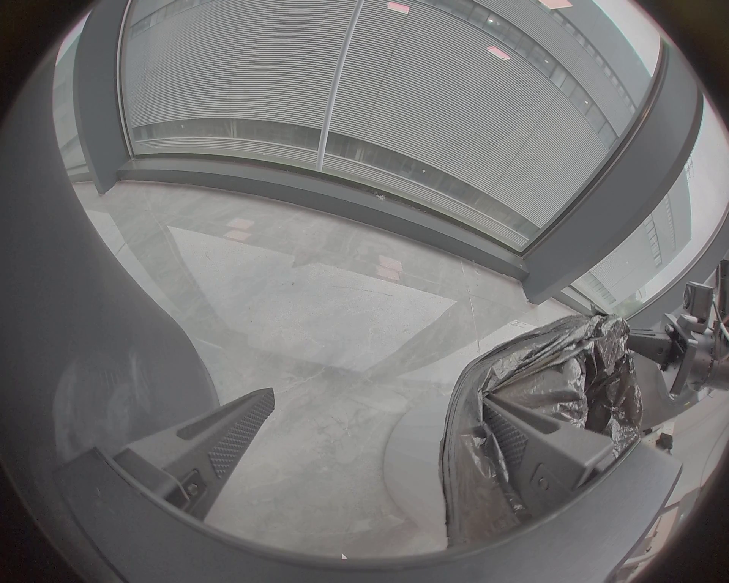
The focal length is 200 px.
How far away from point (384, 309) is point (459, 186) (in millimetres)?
368

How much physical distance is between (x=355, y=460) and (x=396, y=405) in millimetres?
95

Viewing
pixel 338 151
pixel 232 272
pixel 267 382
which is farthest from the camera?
pixel 338 151

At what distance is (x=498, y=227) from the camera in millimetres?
501

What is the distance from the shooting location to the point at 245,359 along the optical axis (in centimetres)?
23.9

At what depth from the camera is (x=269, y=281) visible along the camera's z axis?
0.31m

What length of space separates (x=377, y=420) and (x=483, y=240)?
0.54 meters

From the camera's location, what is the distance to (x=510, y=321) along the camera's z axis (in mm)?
437

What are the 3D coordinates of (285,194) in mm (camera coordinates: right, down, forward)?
(-184, -227, 413)

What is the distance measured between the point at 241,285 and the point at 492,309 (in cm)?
53.9

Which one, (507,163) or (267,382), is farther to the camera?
(507,163)

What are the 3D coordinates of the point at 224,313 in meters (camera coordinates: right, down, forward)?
(-0.211, 0.032, 0.261)

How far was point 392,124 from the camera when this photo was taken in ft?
1.11

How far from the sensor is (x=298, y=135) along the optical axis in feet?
1.21

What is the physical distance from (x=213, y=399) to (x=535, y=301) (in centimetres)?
78.4

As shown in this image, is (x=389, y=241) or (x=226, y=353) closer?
(x=226, y=353)

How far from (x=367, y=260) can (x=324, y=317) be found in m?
0.15

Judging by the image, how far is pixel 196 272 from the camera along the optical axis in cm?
27.7

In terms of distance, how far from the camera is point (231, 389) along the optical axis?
0.21m

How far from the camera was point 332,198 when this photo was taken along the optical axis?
0.42 meters

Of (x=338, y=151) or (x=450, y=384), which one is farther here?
(x=338, y=151)

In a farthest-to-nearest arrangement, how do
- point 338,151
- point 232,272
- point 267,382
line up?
point 338,151 > point 232,272 > point 267,382

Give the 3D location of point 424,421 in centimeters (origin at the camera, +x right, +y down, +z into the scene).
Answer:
(8.9, 19.2, 25.7)
